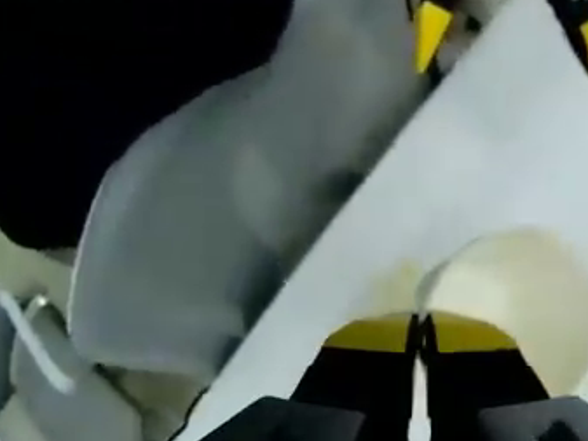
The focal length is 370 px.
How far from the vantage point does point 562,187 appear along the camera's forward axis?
1.016 feet

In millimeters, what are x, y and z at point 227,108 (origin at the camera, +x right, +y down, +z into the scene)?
(-54, -82, 276)

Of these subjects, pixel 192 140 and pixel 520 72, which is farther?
pixel 520 72

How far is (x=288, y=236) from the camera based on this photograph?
0.388m

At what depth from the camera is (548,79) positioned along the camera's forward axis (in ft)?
1.075

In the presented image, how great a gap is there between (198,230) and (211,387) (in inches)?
6.68

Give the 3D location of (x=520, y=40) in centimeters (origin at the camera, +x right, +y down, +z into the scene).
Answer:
(26.2, -21.3, 34.2)

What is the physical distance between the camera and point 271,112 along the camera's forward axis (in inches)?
11.69

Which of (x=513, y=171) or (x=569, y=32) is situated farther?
(x=513, y=171)

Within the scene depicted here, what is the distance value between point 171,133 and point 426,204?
23.9cm

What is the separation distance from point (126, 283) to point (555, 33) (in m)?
0.541

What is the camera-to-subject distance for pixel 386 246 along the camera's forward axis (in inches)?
13.54

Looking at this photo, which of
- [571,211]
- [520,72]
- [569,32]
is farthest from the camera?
[520,72]

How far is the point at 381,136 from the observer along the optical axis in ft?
1.243

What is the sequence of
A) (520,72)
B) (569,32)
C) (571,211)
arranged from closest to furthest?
1. (569,32)
2. (571,211)
3. (520,72)

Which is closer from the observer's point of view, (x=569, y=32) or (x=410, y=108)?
(x=569, y=32)

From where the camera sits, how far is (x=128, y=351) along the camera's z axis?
295 millimetres

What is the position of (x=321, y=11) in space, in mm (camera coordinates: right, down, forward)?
(14, -160, 256)

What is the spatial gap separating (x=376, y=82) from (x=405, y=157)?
81mm

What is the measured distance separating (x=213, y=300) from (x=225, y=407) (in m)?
0.115

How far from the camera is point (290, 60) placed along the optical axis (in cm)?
27.4

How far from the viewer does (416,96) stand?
1.202ft

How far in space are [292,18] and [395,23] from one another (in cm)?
10.6
